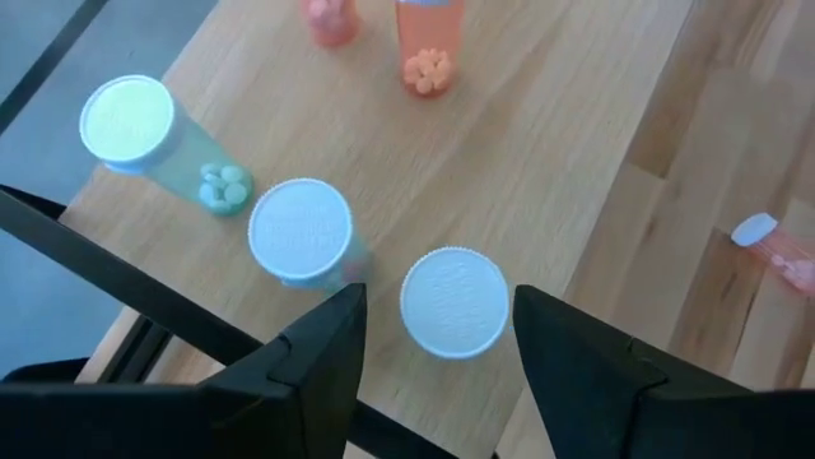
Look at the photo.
Viewed from the camera, which direction does the pink bottle near <757, 235> move if it trades places with the white cap near <453, 300>: left or right?
[A] left
[B] right
=> A
Is the small white-capped medicine bottle near <140, 133> inside a full-height crop that spans from the image's left edge to the gripper?
[A] no
[B] yes
=> B
Would moving the gripper leftward in the image take it from the small white-capped medicine bottle near <140, 133> toward the white cap near <453, 300>?
[A] yes
[B] no
=> B
A robot ignoring depth compares the image sizes of the small white-capped medicine bottle near <140, 133> and the pink bottle near <757, 235>. Would it underestimate or overestimate the true size of the pink bottle near <757, 235> relative to the small white-capped medicine bottle near <140, 133>?
[A] underestimate
[B] overestimate
=> A
Advising a photographer using on-camera flash on two matching objects: which risks being overexposed, the small white-capped medicine bottle near <140, 133> or the pink bottle near <757, 235>?
[A] the pink bottle
[B] the small white-capped medicine bottle
=> B
If a grasp were aimed at the exact centre of this view, on which side of the gripper would the pink bottle near <757, 235> be, left or right?
[A] left
[B] right
=> B
